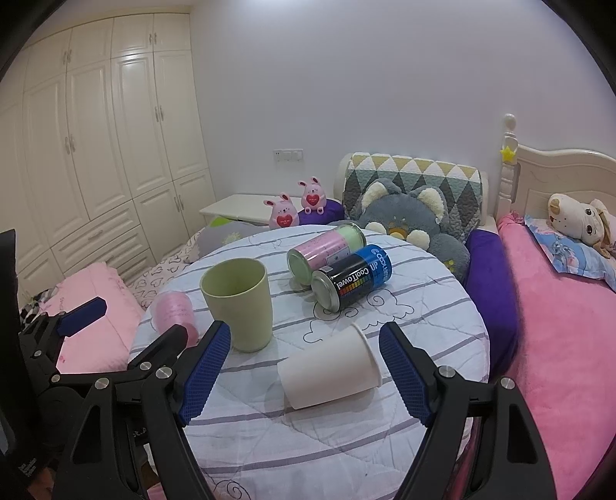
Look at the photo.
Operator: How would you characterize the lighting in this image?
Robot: Fairly even indoor lighting
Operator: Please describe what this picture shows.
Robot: A robotic gripper faces a round table holding cups and cans in a bedroom with white wardrobes, pink bedding and plush toys.
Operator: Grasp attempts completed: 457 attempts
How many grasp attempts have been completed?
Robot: 457 attempts
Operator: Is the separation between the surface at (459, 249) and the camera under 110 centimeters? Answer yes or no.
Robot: Yes
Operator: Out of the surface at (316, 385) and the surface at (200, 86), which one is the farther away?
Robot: surface at (200, 86)
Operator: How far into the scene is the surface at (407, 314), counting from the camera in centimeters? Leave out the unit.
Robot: 30.4
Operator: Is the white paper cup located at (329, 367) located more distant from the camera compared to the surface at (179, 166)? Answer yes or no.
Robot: No
